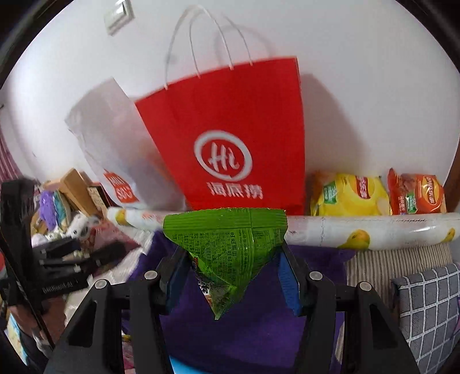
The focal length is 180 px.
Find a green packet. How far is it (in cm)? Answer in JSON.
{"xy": [229, 243], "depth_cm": 8.6}
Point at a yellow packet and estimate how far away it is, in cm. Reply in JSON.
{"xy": [337, 194], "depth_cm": 27.4}
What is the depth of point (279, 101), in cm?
16.7
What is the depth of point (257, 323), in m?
0.199
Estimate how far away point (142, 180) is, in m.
0.311
